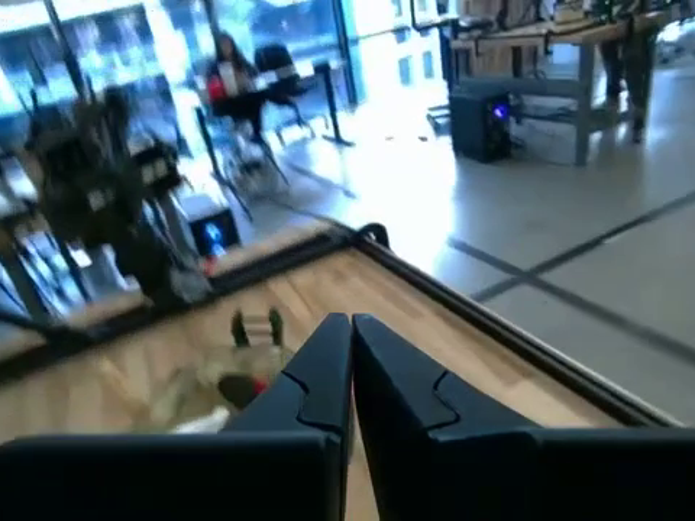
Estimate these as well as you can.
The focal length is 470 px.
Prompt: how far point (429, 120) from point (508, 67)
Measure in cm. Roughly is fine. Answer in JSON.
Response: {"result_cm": 97}

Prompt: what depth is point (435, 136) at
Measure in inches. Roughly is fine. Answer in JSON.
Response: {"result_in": 169}

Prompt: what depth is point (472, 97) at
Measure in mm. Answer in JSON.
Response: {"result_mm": 3403}

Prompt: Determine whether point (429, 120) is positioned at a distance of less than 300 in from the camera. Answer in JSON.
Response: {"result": true}

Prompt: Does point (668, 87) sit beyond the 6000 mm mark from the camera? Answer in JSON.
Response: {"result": false}

